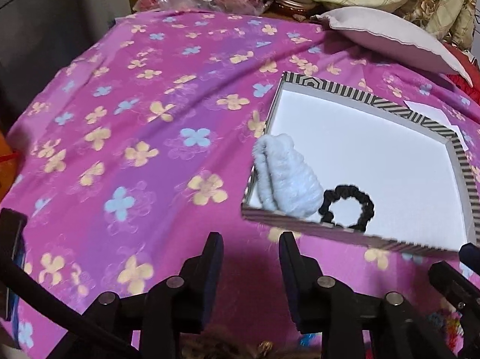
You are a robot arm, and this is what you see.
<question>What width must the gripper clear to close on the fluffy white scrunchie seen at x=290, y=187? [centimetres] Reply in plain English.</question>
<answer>The true width of the fluffy white scrunchie seen at x=290, y=187 is 5.3 centimetres.</answer>
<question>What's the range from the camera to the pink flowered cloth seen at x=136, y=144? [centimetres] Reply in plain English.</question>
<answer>The distance from the camera to the pink flowered cloth seen at x=136, y=144 is 26.9 centimetres.</answer>
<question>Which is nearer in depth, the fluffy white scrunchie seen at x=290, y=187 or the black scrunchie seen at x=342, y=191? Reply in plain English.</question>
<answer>Between the fluffy white scrunchie seen at x=290, y=187 and the black scrunchie seen at x=342, y=191, the lens is nearest to the fluffy white scrunchie.</answer>
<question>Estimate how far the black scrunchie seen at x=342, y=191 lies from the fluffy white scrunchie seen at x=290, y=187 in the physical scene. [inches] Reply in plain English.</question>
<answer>distance from the fluffy white scrunchie seen at x=290, y=187 to the black scrunchie seen at x=342, y=191 is roughly 2.8 inches</answer>
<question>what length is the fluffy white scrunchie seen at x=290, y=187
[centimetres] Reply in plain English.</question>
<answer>Measured end to end, the fluffy white scrunchie seen at x=290, y=187 is approximately 8.0 centimetres.</answer>
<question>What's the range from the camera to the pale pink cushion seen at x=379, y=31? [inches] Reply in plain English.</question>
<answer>Looking through the camera, the pale pink cushion seen at x=379, y=31 is about 14.0 inches away.</answer>
